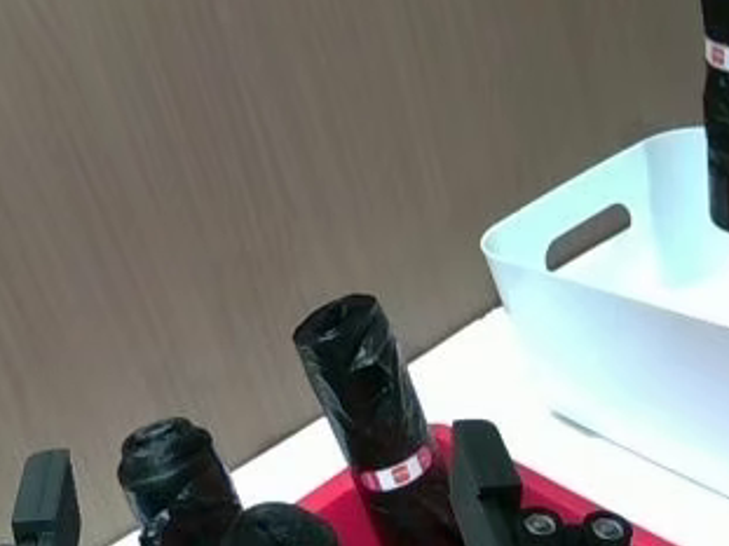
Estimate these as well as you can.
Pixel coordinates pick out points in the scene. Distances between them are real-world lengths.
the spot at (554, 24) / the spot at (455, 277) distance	20.5 centimetres
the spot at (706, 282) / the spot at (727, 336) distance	23.5 centimetres
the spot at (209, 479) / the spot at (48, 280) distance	20.7 centimetres
